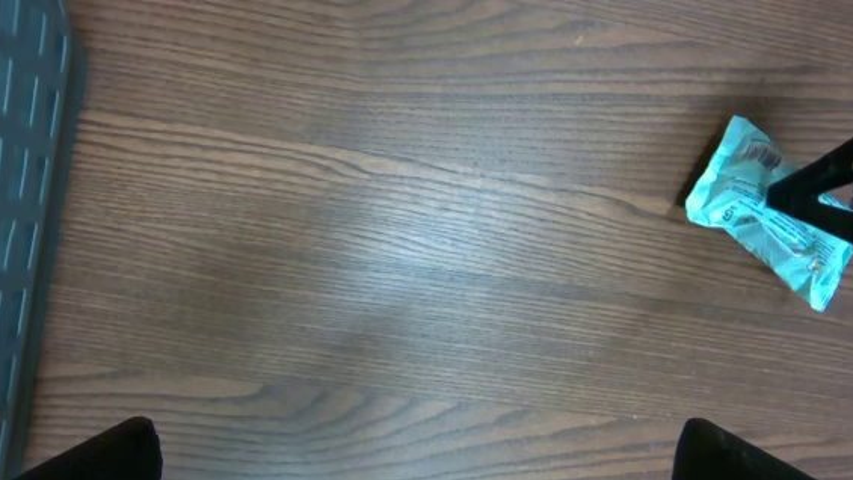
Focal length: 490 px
- What is the lateral distance, with direction, from the gripper tips to the blue-green printed packet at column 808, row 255?
A: right: 0.27 m B: left: 0.27 m
- A: right: 0.27 m
- Is the gripper going to be short of the blue-green printed packet even after moving 0.6 m in the direction it points?
A: Yes B: No
- B: No
